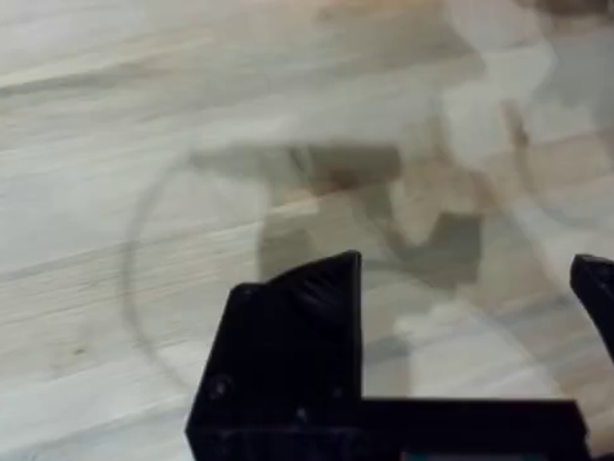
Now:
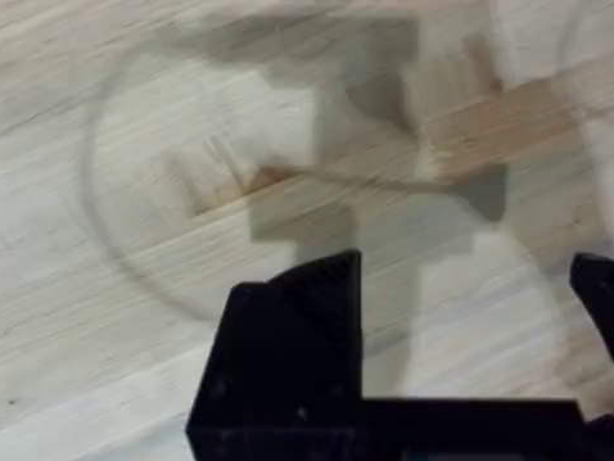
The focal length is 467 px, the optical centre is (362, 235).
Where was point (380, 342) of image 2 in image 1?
[381, 351]
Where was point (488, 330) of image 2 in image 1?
[480, 357]
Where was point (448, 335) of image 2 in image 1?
[445, 356]
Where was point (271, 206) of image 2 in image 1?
[310, 216]
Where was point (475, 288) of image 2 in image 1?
[472, 315]
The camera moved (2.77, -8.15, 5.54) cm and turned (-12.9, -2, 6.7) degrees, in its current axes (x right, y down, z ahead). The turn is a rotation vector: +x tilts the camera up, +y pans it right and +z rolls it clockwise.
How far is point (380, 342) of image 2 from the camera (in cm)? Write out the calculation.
In image 1: (381, 351)
Lens distortion: small
Corrected for the turn = (381, 351) rotated by (12.9, 2, -6.7) degrees = (404, 240)
Parallax in y = 240 - 342 = -102 px
Pixels from centre = 240 - 235 = 5 px
Depth = (focal length * move down - pixels from centre * move ahead) / parallax = (467 * (-8.15) - 5 * 5.54) / (-102) = (-3806.05 - 27.7) / (-102) = -3833.75 / (-102) = 37.6 cm
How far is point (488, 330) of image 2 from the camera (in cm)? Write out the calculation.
In image 1: (480, 357)
Lens distortion: small
Corrected for the turn = (480, 357) rotated by (12.9, 2, -6.7) degrees = (501, 235)
Parallax in y = 235 - 330 = -95 px
Pixels from centre = 235 - 235 = 0 px
Depth = (focal length * move down - pixels from centre * move ahead) / parallax = (467 * (-8.15) - 0 * 5.54) / (-95) = (-3806.05 - 0) / (-95) = -3806.05 / (-95) = 40.1 cm
